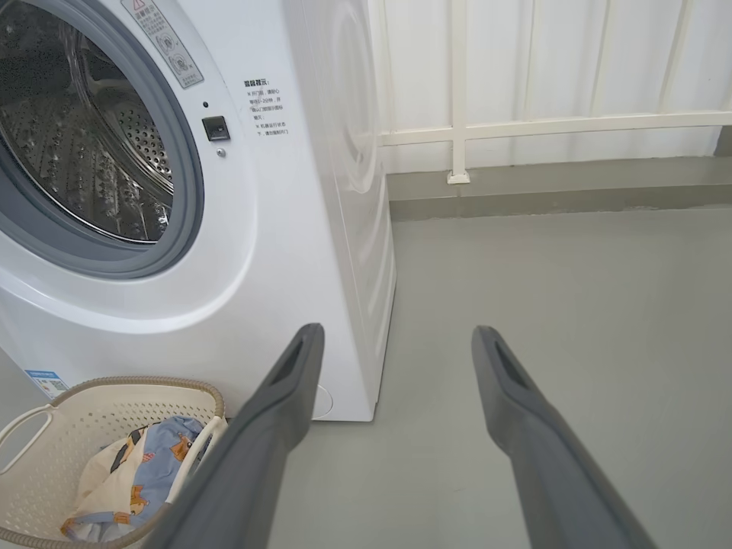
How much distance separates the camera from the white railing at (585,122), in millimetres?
about 1014 millimetres
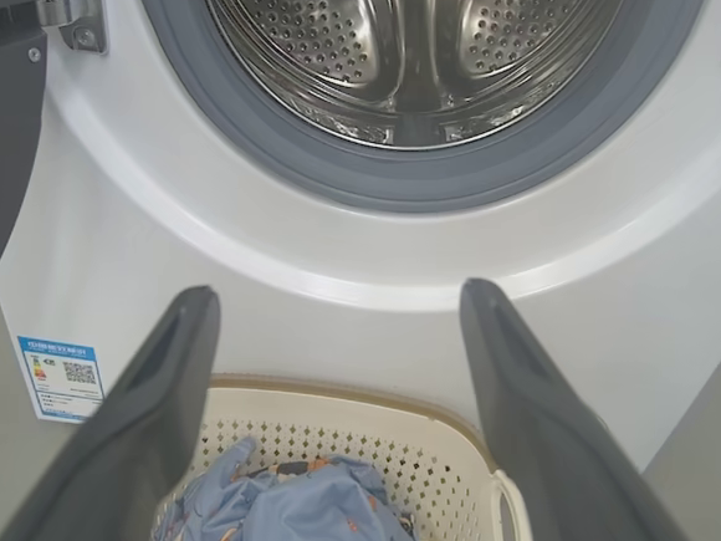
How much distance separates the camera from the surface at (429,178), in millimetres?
about 421 millimetres
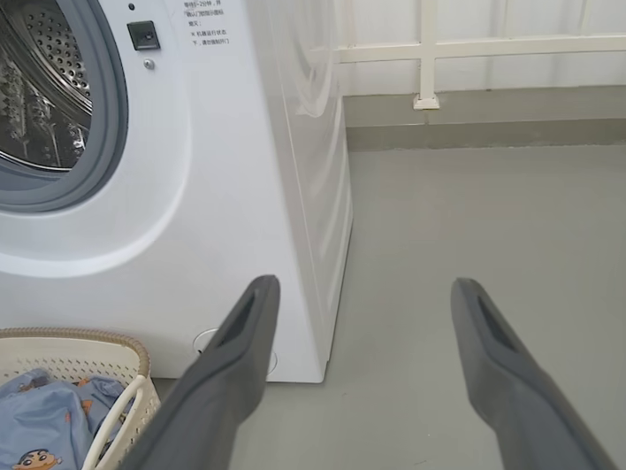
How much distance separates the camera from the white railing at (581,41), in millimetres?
about 981 millimetres
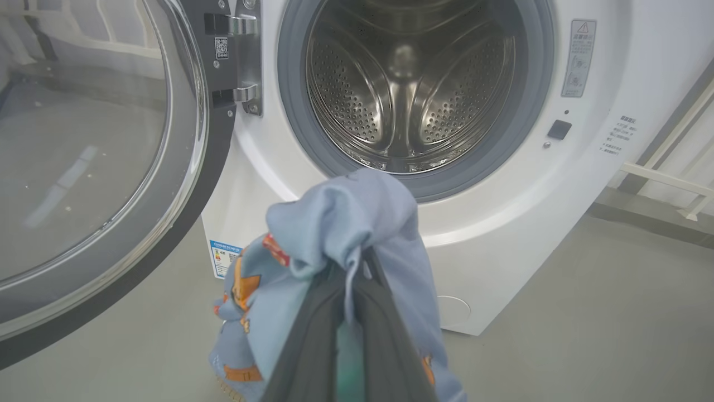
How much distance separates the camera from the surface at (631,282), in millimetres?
about 842 millimetres
